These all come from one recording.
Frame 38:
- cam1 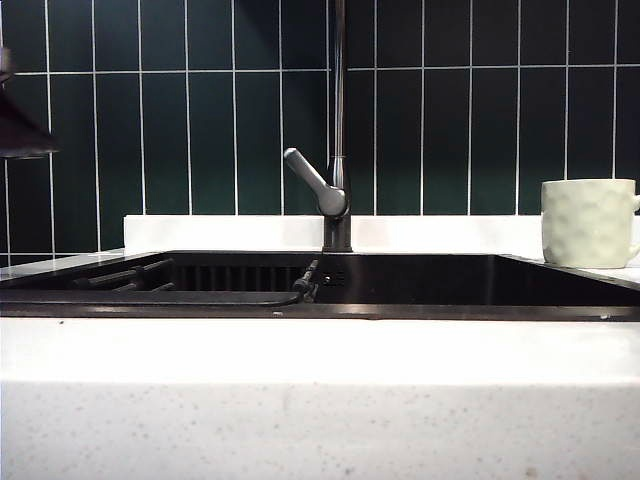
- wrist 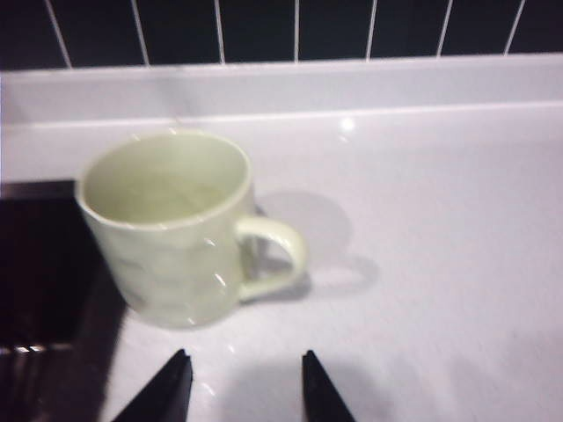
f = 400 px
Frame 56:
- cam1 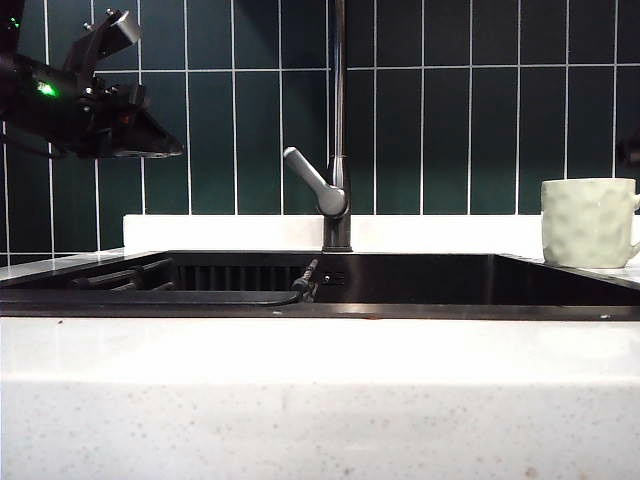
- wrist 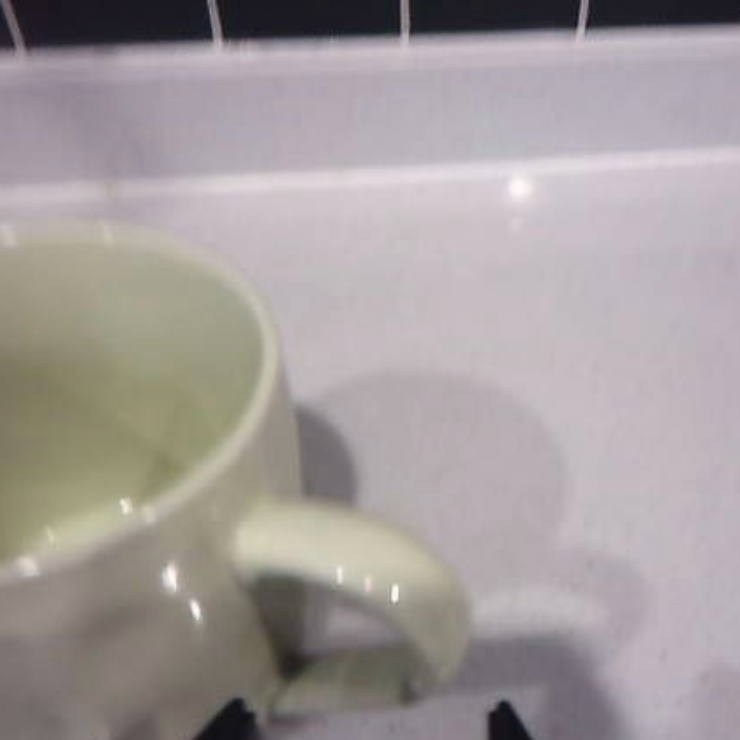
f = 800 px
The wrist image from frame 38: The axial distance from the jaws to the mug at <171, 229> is 3.4 inches.
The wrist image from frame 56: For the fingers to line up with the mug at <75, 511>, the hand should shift 3.6 inches left.
